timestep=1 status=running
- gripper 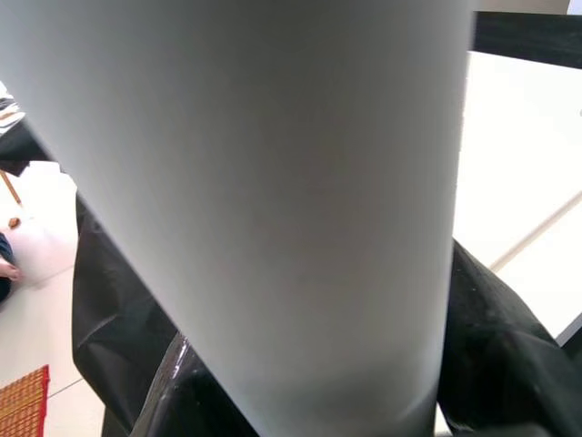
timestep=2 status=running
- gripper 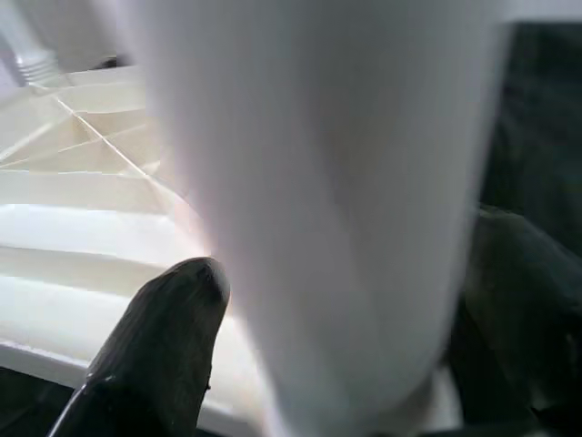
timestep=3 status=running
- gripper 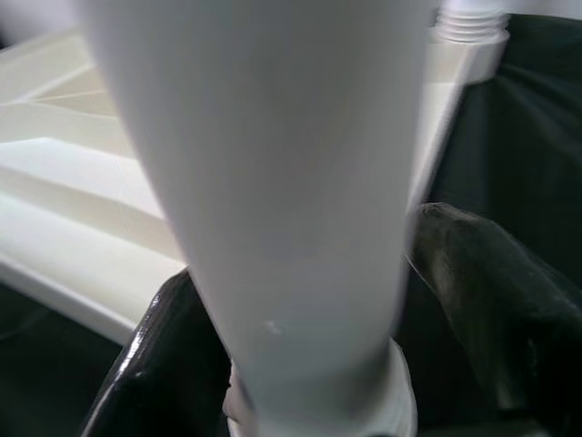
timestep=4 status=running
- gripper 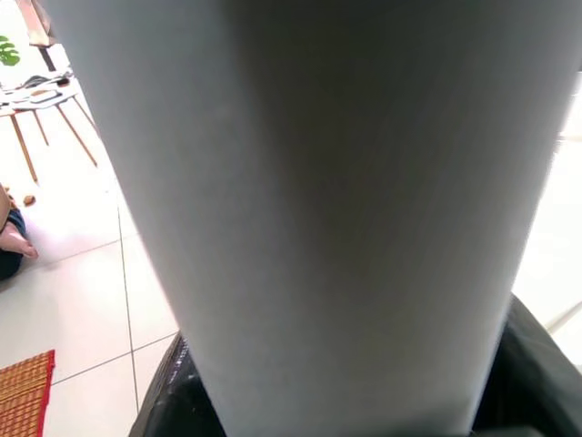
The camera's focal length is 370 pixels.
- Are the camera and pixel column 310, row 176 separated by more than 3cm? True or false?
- True
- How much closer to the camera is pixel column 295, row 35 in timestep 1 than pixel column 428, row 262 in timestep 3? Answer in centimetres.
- 4.6cm
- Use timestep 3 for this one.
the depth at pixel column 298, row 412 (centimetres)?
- 6.9cm
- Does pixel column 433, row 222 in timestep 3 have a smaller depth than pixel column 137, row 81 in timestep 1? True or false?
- False
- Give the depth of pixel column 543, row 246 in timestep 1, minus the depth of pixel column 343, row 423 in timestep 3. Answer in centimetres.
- 19.7cm
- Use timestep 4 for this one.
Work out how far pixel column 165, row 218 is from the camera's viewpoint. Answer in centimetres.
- 5.2cm
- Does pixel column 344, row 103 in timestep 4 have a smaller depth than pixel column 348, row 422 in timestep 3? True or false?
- True
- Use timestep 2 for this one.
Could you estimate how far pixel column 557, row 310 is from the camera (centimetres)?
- 6.4cm
